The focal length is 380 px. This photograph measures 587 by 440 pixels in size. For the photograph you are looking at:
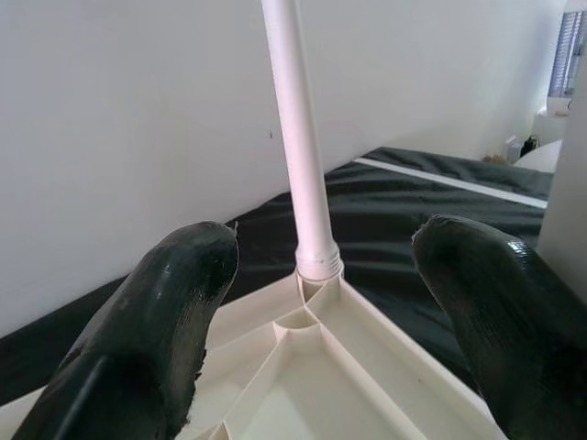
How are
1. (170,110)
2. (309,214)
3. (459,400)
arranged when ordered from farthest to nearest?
(170,110)
(309,214)
(459,400)

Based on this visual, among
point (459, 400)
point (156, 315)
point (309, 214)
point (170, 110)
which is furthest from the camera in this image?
point (170, 110)

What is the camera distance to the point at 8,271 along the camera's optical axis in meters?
0.466

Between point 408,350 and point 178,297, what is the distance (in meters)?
0.299

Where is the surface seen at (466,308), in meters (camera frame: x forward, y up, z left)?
(0.080, -0.020, -0.035)

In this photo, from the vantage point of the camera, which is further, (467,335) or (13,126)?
(13,126)

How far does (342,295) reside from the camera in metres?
0.400

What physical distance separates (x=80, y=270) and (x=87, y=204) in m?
0.096

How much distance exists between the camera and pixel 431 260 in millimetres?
93

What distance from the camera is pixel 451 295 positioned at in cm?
8.6

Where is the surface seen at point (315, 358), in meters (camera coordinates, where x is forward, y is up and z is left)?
(0.349, -0.133, -0.013)

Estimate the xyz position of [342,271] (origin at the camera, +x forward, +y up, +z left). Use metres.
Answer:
(0.423, -0.062, -0.046)

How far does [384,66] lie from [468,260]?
810mm

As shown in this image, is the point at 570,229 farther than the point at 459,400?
No

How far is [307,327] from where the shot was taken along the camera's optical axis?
1.187 feet

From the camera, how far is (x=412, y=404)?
11.42 inches

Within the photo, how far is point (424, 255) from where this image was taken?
97 mm

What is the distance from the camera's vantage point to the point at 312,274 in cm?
40.8

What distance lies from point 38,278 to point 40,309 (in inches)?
1.81

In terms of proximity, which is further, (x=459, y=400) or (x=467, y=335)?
(x=459, y=400)

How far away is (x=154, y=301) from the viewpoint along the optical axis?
0.206ft
